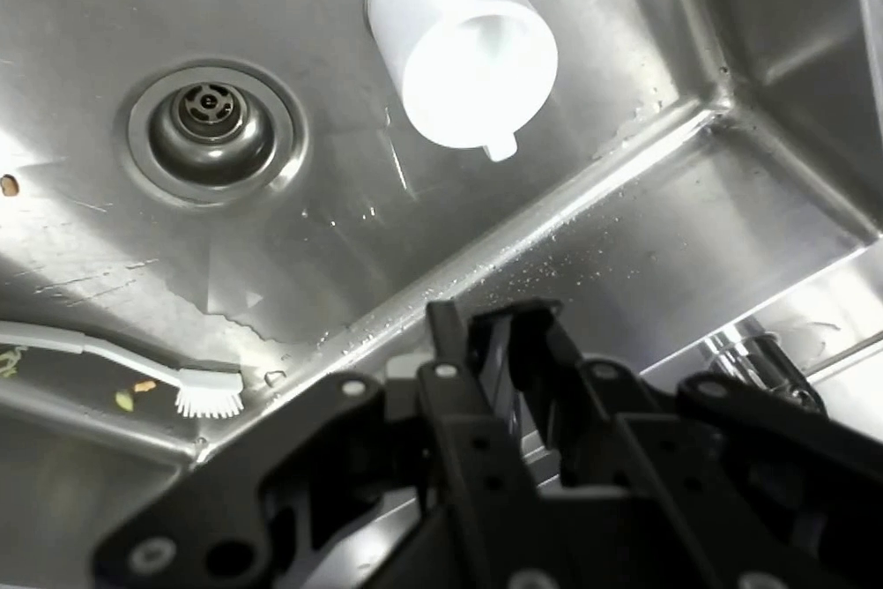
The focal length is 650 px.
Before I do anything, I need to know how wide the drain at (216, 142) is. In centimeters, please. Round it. about 12cm
